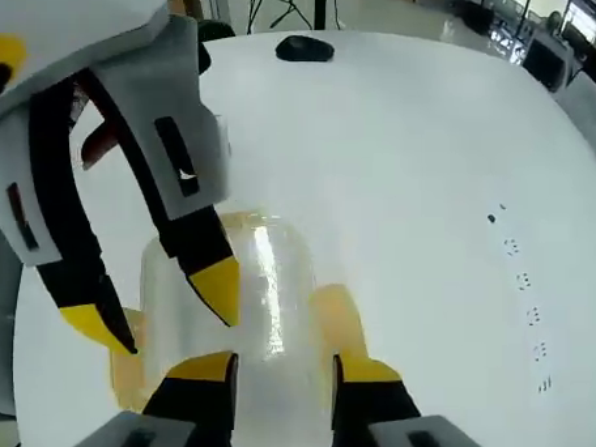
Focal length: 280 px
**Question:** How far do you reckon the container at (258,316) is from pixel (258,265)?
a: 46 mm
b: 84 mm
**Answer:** a

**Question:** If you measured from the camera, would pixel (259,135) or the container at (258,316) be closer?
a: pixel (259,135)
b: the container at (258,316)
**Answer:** b

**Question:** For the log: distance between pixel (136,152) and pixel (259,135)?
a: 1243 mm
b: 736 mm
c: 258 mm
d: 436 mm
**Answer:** c

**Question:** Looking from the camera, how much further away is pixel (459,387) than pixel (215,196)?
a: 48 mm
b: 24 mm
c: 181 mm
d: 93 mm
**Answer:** d

